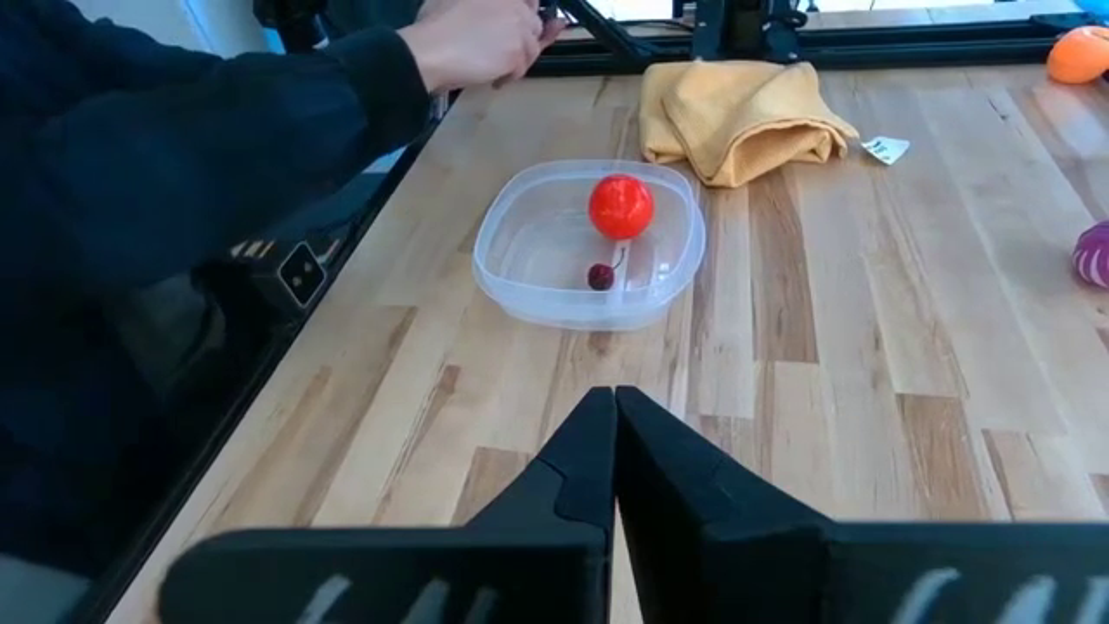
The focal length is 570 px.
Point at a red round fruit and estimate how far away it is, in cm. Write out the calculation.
Location: (621, 201)
Edges: (621, 175), (621, 238)
Apparent size = 238 − 175 = 63 px
Real size ≈ 5.1 cm
Distance = focal length × real size ÷ apparent size = 570 × 5.1 ÷ 63 = 46.1 cm
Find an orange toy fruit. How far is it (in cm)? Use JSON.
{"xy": [1080, 52], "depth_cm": 58.7}
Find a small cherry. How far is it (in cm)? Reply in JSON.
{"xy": [602, 274], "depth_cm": 45.1}
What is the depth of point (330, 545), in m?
0.035
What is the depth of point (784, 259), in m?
0.467
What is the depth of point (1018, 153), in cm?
53.3
